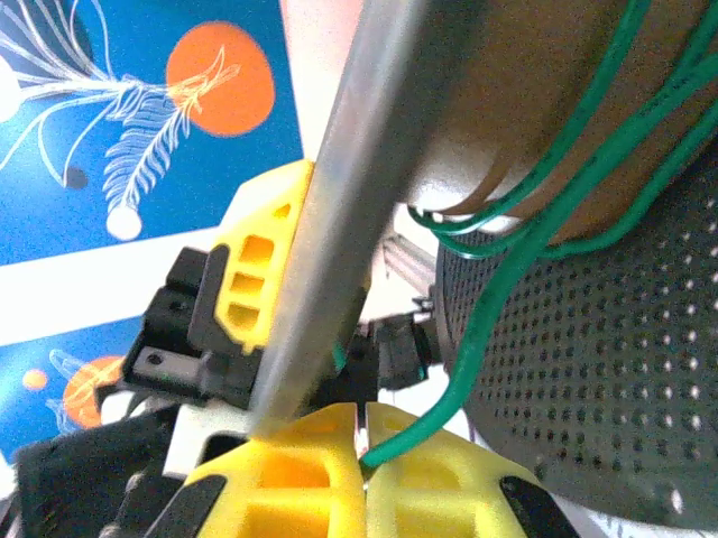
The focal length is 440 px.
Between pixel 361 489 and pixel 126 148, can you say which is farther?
pixel 126 148

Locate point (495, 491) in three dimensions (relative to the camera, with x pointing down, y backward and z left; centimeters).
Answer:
(3.0, -6.0, -1.9)

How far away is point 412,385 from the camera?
52.2 cm

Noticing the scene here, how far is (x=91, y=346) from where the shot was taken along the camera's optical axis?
0.756 m

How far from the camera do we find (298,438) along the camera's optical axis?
2.96 inches

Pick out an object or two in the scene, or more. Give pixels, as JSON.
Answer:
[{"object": "green cable", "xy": [540, 224]}]

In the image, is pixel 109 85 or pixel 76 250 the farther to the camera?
pixel 76 250

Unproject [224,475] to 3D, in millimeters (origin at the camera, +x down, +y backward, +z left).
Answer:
(30, -64, 19)

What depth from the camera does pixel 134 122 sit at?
0.666 meters

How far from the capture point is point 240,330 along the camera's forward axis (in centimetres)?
14.9

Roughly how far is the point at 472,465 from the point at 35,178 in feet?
2.590

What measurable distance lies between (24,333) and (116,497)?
0.690 m

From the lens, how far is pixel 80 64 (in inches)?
24.61

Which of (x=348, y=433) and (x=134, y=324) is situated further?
(x=134, y=324)

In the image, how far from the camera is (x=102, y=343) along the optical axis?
75.9 cm

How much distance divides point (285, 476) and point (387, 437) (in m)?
0.018

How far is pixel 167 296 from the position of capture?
0.600ft

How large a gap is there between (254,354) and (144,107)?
0.641 metres
